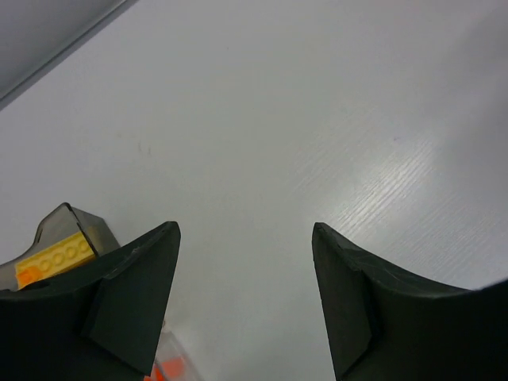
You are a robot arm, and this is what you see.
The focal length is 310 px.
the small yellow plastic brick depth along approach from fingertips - 8.3 cm
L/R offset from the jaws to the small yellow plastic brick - 19.7 cm to the left
